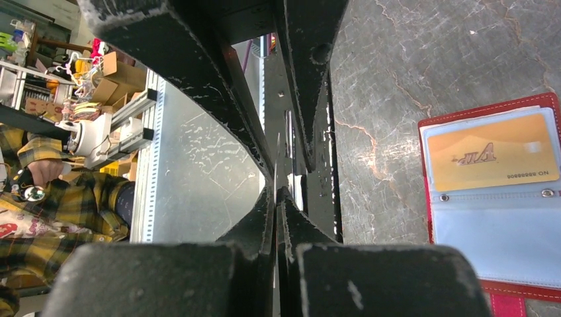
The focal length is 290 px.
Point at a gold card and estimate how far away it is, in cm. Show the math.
Pixel: (493, 154)
Opposite edges: (488, 124), (497, 185)
Size in the image = sqrt((497 - 488)^2 + (185 - 124)^2) = 62 px
Physical size ≈ 5.3 cm
Distance = focal length * physical size / size in the image = 290 * 5.3 / 62 = 24.8 cm
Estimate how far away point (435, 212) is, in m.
0.26
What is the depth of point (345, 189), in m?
0.34
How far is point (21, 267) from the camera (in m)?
0.76
